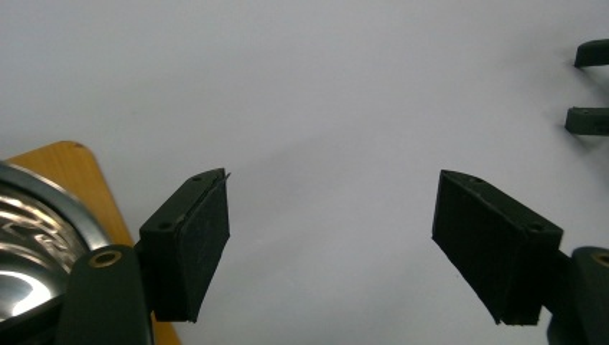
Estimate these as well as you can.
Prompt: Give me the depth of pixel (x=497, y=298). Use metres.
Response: Roughly 0.075 metres from the viewpoint.

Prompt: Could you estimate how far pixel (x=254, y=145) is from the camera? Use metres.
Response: Somewhere near 0.194 metres.

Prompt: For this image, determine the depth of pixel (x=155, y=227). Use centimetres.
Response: It's roughly 6.9 centimetres from the lens.

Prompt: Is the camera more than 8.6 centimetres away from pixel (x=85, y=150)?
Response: Yes.

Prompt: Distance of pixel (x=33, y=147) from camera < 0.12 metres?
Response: No.

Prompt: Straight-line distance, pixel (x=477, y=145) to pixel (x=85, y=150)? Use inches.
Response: Straight line: 10.2 inches.

